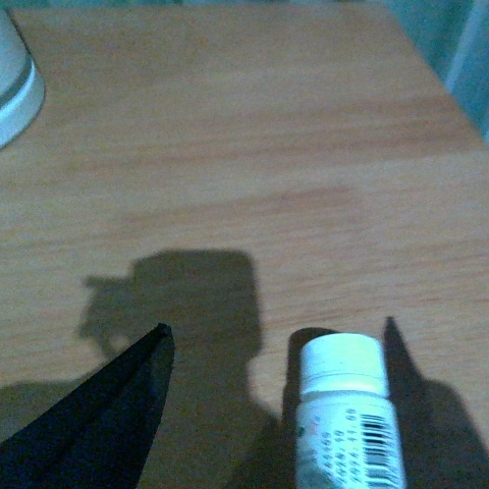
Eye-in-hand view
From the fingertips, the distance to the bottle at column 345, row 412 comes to 1 in.
